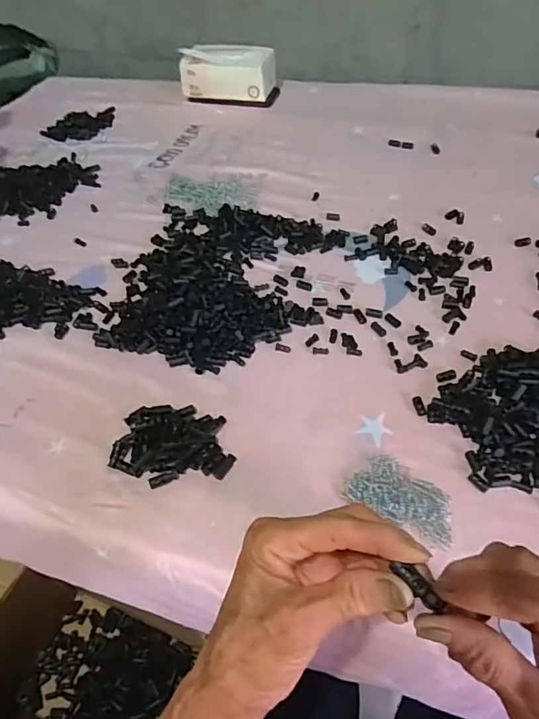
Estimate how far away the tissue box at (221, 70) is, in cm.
97.4
